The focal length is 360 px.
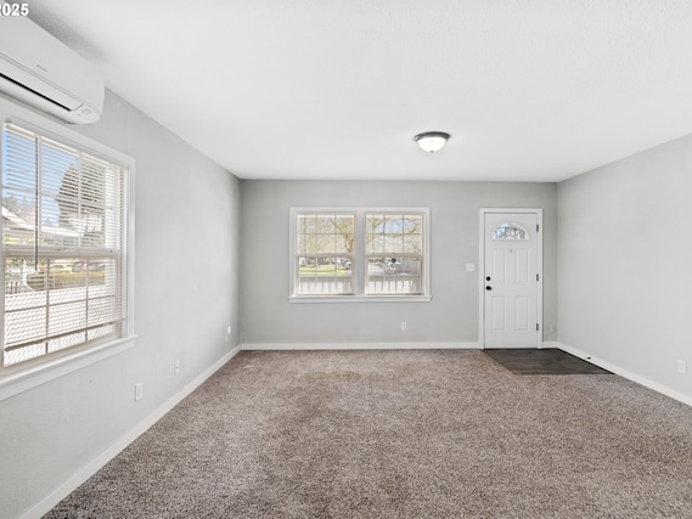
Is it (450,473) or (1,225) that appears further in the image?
(450,473)

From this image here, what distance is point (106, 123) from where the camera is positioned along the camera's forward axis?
8.06ft

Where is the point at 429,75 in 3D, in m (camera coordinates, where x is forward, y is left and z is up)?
(2.22, -0.52, 1.13)

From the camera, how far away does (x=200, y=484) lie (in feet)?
7.19

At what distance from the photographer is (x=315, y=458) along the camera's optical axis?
243cm

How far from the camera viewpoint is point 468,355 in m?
4.89

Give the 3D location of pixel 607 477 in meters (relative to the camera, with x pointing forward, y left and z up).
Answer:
(2.15, -1.61, -1.34)

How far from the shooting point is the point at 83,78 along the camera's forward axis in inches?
77.9

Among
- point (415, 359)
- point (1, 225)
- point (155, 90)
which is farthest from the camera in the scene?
point (415, 359)

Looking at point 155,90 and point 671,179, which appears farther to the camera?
point 671,179

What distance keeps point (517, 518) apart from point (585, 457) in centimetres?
89

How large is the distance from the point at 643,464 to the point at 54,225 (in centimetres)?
385

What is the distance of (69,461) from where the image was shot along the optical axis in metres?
2.16

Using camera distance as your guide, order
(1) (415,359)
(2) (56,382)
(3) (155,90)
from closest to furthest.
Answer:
(2) (56,382) → (3) (155,90) → (1) (415,359)

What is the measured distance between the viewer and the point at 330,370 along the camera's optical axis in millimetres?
4337

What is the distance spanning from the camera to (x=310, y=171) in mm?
4796

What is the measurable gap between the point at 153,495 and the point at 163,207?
83.1 inches

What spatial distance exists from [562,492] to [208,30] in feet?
10.3

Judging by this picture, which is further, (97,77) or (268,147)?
(268,147)

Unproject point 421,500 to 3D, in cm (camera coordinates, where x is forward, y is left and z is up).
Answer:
(200, -42, -134)

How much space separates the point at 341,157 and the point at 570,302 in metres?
3.77

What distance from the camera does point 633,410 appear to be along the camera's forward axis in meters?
3.07

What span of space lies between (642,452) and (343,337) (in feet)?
11.7
